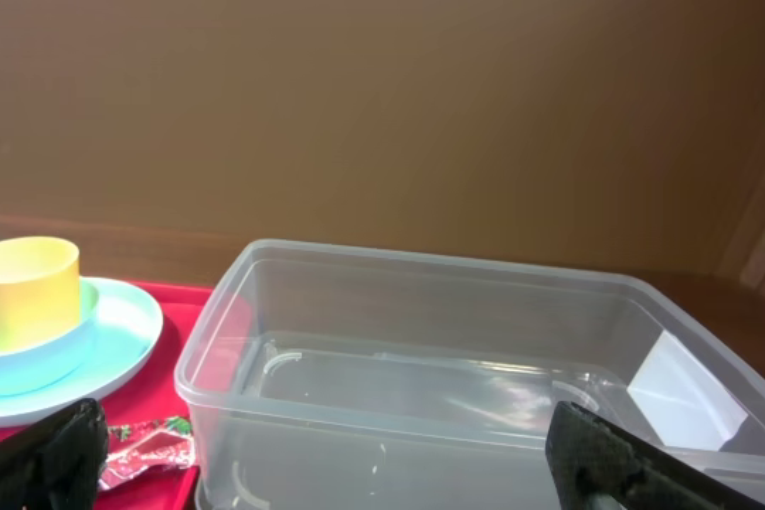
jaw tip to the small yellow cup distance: 31.6 centimeters
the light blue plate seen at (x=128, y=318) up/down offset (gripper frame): down by 15.6 centimeters
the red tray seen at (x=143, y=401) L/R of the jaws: left
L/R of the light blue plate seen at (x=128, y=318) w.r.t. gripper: left
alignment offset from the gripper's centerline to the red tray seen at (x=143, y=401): left by 13.6 centimeters, down by 16.7 centimeters
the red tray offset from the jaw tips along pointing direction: 18.8 centimeters
